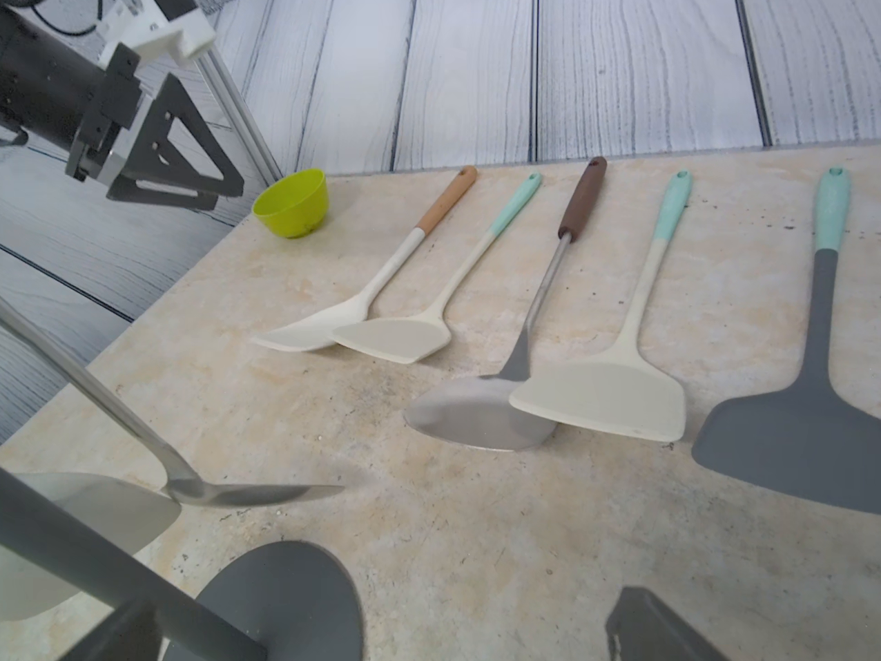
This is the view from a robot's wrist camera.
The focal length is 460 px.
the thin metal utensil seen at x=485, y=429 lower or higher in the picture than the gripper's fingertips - Higher.
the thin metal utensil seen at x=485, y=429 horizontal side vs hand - Right.
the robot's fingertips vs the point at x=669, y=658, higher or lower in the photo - Higher.
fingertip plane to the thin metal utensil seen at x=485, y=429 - 0.17 m.
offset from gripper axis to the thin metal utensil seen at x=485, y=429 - Right 0.06 m / down 0.09 m.
